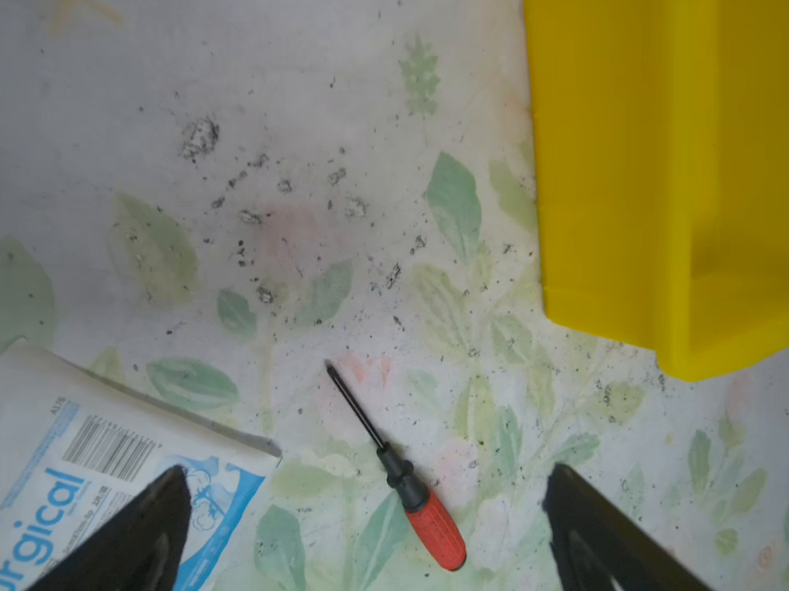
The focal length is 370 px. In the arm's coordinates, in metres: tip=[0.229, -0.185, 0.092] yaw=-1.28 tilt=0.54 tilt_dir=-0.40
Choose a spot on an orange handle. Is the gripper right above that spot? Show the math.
Orange handle: pixel (432, 522)
Where the gripper would land: (306, 389)
Error right in the picture ~ 0.059 m
Error up in the picture ~ -0.066 m
Picture right, in the arm's axes = (cos(yaw), sin(yaw)) = (cos(-1.28), sin(-1.28)) = (0.287, -0.958)
Picture up, in the arm's axes = (-sin(yaw), cos(yaw)) = (0.958, 0.287)
Move = error right * picture right + error up * picture up = 0.059 * (0.287, -0.958) + (-0.066) * (0.958, 0.287) = (-0.046, -0.075) m
Target = tip + move = (0.229, -0.185) + (-0.046, -0.075) = (0.183, -0.260) m
Length of the move = sqrt((-0.046)**2 + (-0.075)**2) = 0.088 m
Lined up (within 0.02 m)? 0.088 >= 0.02, so no
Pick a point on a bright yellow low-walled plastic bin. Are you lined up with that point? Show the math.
Bright yellow low-walled plastic bin: pixel (782, 60)
Where the gripper would land: (306, 389)
Error right in the picture ~ 0.279 m
Error up in the picture ~ 0.167 m
Picture right, in the arm's axes = (cos(yaw), sin(yaw)) = (cos(-1.28), sin(-1.28)) = (0.287, -0.958)
Picture up, in the arm's axes = (-sin(yaw), cos(yaw)) = (0.958, 0.287)
Move = error right * picture right + error up * picture up = 0.279 * (0.287, -0.958) + 0.167 * (0.958, 0.287) = (0.240, -0.219) m
Target = tip + move = (0.229, -0.185) + (0.240, -0.219) = (0.469, -0.404) m
Length of the move = sqrt(0.240**2 + (-0.219)**2) = 0.325 m
Lined up (within 0.02 m)? 0.325 >= 0.02, so no
